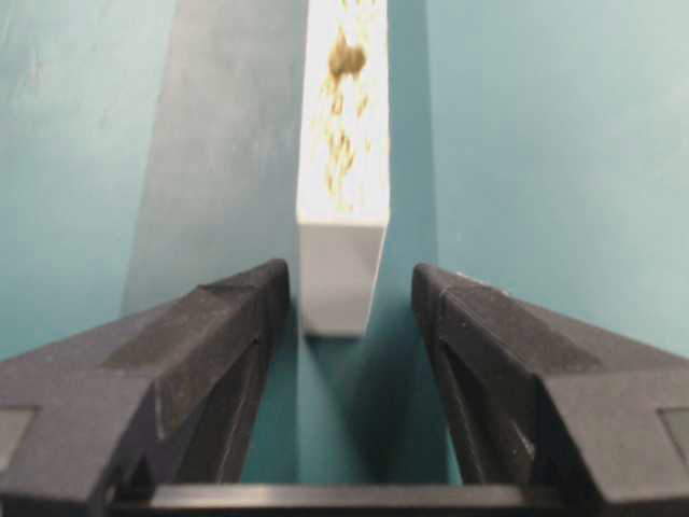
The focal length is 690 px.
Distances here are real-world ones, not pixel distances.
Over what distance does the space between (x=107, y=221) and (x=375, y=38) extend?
76 millimetres

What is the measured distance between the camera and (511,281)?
15.8 centimetres

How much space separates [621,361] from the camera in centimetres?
8.0

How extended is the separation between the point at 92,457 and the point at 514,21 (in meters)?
0.162

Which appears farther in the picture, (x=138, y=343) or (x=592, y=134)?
(x=592, y=134)

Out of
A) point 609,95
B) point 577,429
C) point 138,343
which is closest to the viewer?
point 577,429

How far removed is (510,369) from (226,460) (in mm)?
58

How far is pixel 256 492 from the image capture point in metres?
0.067

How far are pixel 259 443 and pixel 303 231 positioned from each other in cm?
5.2

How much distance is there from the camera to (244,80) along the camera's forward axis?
0.175m

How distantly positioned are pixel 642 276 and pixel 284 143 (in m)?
0.090

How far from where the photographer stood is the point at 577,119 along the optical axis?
0.572 ft

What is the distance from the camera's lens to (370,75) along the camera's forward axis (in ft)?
0.405

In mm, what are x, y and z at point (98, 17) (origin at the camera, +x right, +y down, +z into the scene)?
(-62, -63, 181)

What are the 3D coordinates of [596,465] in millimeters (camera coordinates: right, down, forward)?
(25, 20, 64)

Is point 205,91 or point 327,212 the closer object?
point 327,212

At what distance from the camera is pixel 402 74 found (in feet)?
0.580

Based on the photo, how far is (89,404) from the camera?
7.1cm

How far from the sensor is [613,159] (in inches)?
6.71

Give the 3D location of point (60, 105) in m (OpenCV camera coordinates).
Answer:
(-0.068, -0.037, 0.171)

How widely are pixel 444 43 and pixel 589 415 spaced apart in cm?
13.2

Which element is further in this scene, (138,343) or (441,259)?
(441,259)

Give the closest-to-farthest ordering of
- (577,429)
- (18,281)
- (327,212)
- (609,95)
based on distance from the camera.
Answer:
(577,429)
(327,212)
(18,281)
(609,95)
